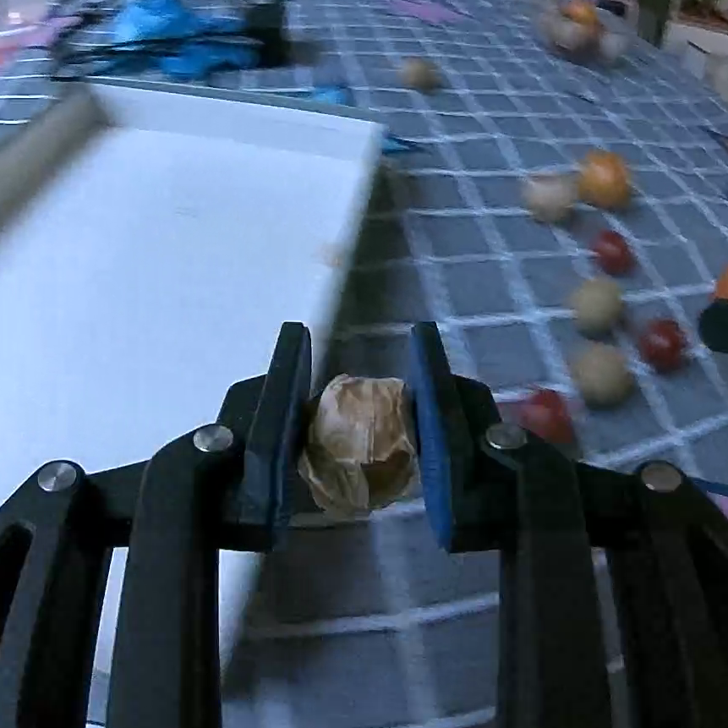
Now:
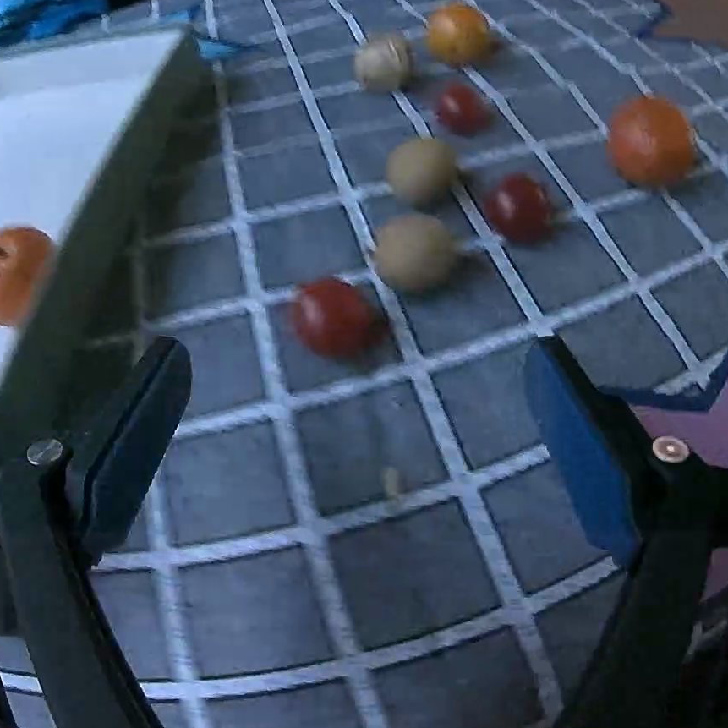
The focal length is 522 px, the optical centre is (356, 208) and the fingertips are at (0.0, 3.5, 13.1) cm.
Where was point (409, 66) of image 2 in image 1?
[568, 203]
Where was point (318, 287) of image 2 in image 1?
[539, 394]
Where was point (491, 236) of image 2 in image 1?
[638, 363]
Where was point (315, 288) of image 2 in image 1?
[538, 394]
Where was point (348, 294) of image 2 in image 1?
[566, 404]
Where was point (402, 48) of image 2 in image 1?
[565, 186]
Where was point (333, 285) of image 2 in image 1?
[549, 393]
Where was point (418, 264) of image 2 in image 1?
[610, 384]
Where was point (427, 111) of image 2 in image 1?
[584, 248]
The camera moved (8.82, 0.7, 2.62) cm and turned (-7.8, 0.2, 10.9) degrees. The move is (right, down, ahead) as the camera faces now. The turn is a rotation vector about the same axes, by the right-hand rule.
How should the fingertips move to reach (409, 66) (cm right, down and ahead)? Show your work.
Match in image 1: (568, 203)
Lens distortion: too large to triangulate
Depth by eye ≈ 24.5 cm
Right of the camera ≈ 2.6 cm
Down from the camera ≈ -6.9 cm
Offset = (right, down, depth) - fingertips = (2.6, -6.9, 24.5) - (0.0, 3.5, 13.1) = (2.6, -10.4, 11.4) cm
If I closed now, would that point be between the fingertips? no
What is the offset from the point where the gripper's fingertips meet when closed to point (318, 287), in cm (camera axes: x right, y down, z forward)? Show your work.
Match in image 1: (539, 394)
Lens distortion: too large to triangulate
Depth by eye ≈ 15.3 cm
Right of the camera = (x - centre x) × depth / focal length = (318 - 356) × 15.3 / 522 = -1.1 cm
Down from the camera = (y - centre y) × depth / focal length = (287 - 208) × 15.3 / 522 = 2.3 cm
Offset = (right, down, depth) - fingertips = (-1.1, 2.3, 15.3) - (0.0, 3.5, 13.1) = (-1.1, -1.2, 2.2) cm
If I closed now, would that point be between the fingertips? no
